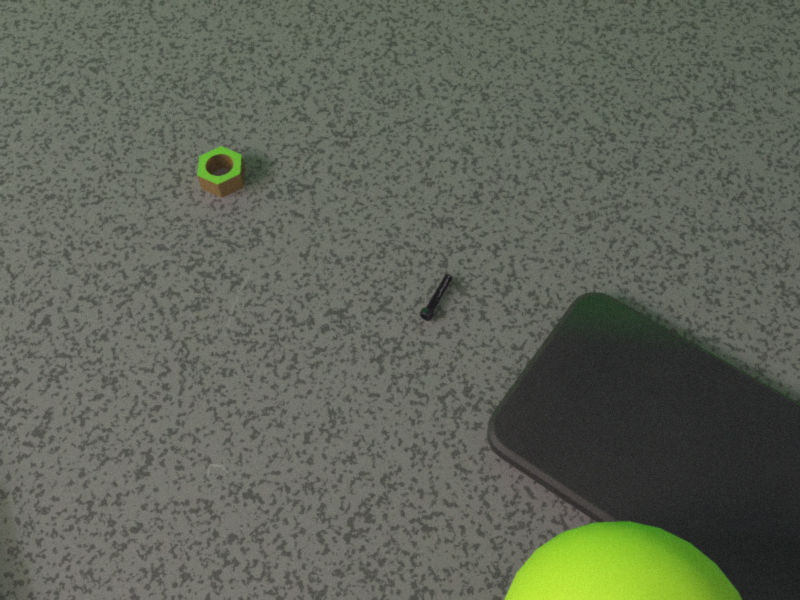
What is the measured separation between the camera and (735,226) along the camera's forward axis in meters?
0.305

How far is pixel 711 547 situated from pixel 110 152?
25.7 cm

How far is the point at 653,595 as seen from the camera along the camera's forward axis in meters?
0.186

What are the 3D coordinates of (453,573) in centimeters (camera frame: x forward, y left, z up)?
(24.4, -1.6, -8.0)

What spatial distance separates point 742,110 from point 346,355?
0.189 meters

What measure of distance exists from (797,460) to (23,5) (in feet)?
1.184

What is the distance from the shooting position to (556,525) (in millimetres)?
251

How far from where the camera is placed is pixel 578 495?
247 millimetres

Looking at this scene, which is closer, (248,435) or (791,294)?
(248,435)

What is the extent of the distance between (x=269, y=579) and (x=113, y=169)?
17.1cm

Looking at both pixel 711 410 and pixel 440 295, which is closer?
pixel 711 410

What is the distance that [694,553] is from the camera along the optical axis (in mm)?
199

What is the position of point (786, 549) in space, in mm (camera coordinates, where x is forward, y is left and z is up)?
(238, -111, -71)

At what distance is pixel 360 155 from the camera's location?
0.325m

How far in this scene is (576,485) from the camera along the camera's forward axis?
0.249 metres

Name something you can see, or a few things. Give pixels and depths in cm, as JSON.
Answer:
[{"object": "bolt", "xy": [435, 299], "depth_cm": 28.7}]

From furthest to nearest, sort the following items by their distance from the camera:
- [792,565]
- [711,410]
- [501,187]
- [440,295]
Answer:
1. [501,187]
2. [440,295]
3. [711,410]
4. [792,565]

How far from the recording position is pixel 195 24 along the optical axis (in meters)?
0.364
